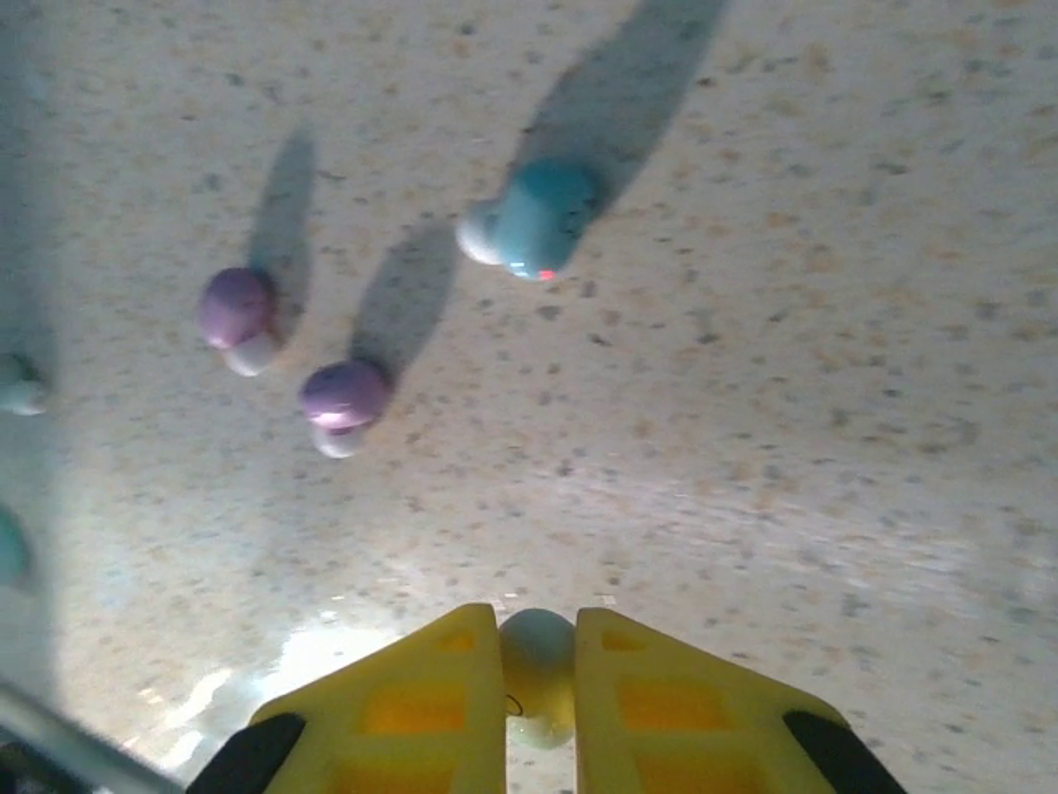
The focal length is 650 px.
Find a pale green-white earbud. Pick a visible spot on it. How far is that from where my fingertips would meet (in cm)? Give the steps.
Where the fingertips would meet: pixel (541, 644), depth ~ 9.3 cm
Pale green-white earbud: pixel (536, 655), depth ~ 8.7 cm
Forward = object depth - fingertip depth = 8.7 - 9.3 = -0.6 cm
Right of the fingertips ~ -0.1 cm
Down from the fingertips ~ -0.1 cm
Distance = sqrt(forward**2 + right**2 + down**2) = sqrt((-0.6)**2 + (-0.1)**2 + (-0.1)**2) = 0.6 cm
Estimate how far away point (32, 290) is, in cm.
21.8
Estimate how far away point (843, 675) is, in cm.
12.6
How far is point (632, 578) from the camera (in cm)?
14.1
